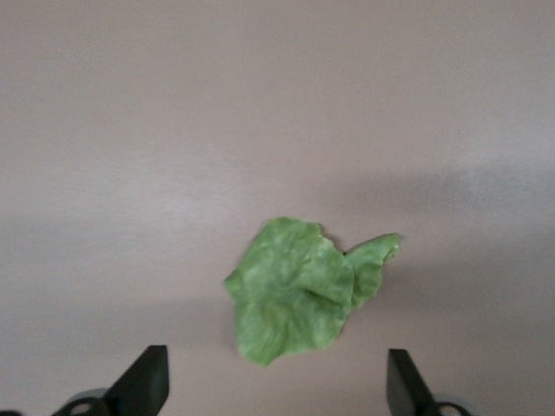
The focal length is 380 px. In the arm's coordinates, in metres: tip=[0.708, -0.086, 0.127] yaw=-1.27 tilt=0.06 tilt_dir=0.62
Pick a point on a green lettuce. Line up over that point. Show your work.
Green lettuce: at (294, 288)
Where the gripper would land: (292, 302)
Offset right in the image ≈ 0.001 m
Offset up in the image ≈ 0.011 m
Image right, in the arm's axes = (cos(yaw), sin(yaw)) = (cos(-1.27), sin(-1.27)) = (0.296, -0.955)
Image up, in the arm's axes = (-sin(yaw), cos(yaw)) = (0.955, 0.296)
Move = offset right × image right + offset up × image up = 0.001 × (0.296, -0.955) + 0.011 × (0.955, 0.296) = (0.011, 0.002) m
Target = tip + move = (0.708, -0.086) + (0.011, 0.002) = (0.719, -0.084) m
Length of the move = √(0.011² + 0.002²) = 0.011 m
Lined up to begin with (within 0.02 m)? 0.011 < 0.02, so yes
